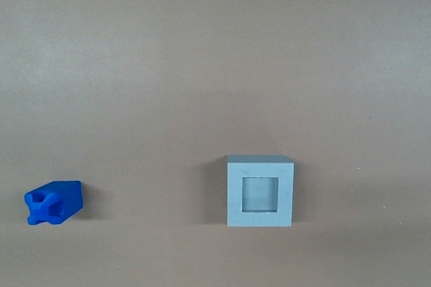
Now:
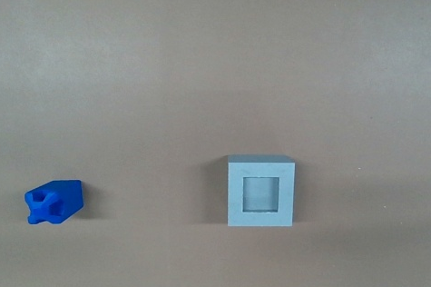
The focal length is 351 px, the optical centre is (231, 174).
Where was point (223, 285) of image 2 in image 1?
[223, 285]
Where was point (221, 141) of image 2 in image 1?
[221, 141]
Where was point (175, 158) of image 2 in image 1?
[174, 159]
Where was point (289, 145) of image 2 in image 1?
[288, 146]
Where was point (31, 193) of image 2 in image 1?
[30, 194]
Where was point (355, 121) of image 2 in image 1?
[354, 121]
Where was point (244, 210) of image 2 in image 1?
[243, 210]
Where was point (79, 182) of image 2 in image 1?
[78, 182]
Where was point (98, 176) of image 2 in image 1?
[97, 177]
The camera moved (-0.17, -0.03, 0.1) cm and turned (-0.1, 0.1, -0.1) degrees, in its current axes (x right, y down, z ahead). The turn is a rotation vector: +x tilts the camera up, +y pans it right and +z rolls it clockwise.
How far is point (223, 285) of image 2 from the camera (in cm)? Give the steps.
Same point in image 1: (223, 285)
Lens distortion: small
Without the rotation = (223, 285) rotated by (0.1, -0.1, 0.1) degrees = (222, 284)
Disparity in x = 222 - 223 = -1 px, too small to triangulate
Estimated depth ~ 59.1 cm
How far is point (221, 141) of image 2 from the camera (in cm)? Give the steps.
Same point in image 1: (221, 141)
Lens distortion: small
Without the rotation = (221, 141) rotated by (0.1, -0.1, 0.1) degrees = (220, 140)
Disparity in x = 220 - 221 = -1 px, too small to triangulate
Estimated depth ~ 54.6 cm
